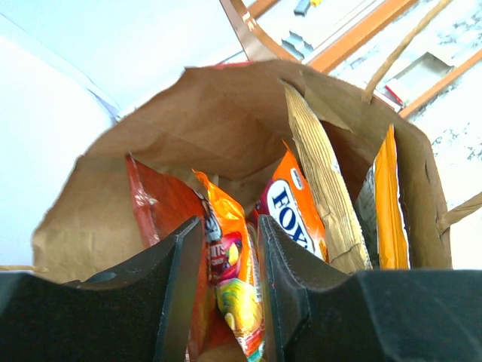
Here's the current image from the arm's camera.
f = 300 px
1. On which side, left or right, of the fingers is the yellow packet @ (377, 205)?
(a) left
(b) right
(b)
